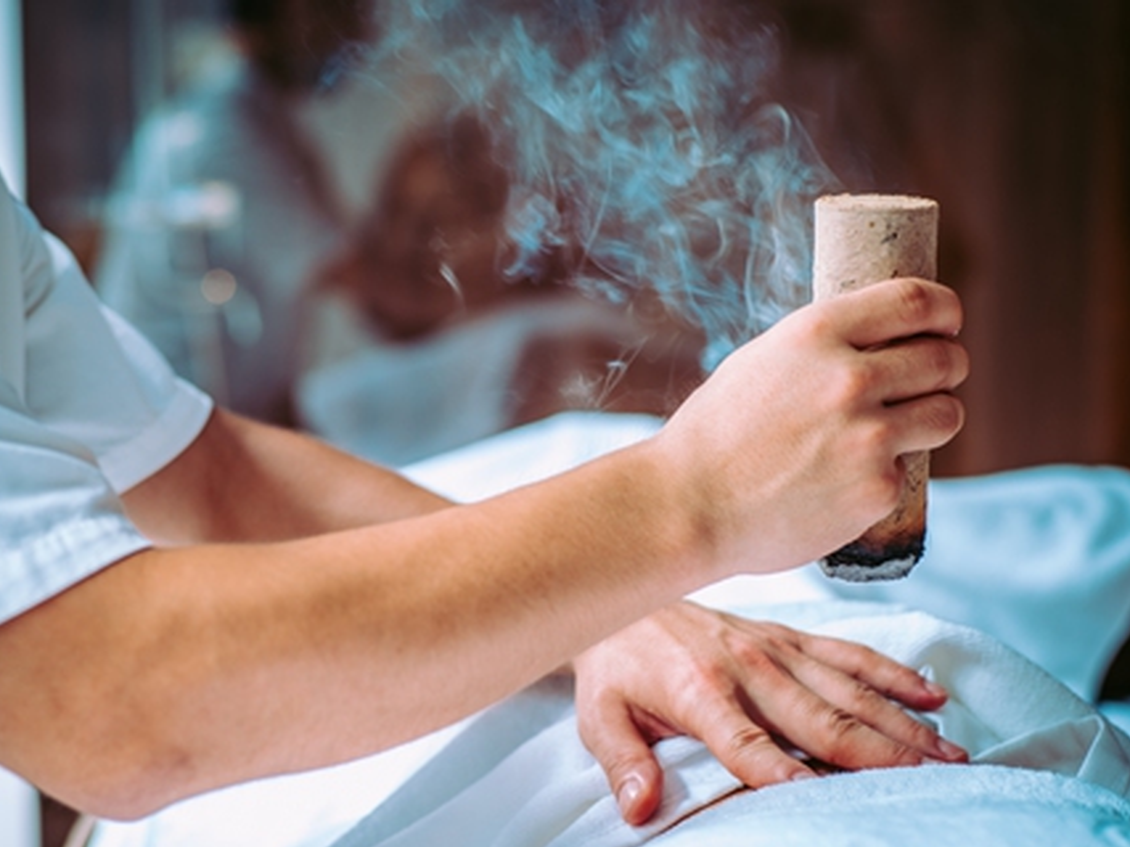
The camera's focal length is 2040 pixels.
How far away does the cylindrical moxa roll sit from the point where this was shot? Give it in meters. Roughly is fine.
0.72 metres
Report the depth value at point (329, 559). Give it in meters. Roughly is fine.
0.66 metres
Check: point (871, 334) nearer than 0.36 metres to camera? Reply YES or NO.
NO
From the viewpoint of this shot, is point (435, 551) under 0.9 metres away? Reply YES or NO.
YES
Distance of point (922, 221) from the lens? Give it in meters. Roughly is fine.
0.72 metres
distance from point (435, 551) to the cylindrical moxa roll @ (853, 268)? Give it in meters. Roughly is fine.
0.18 metres
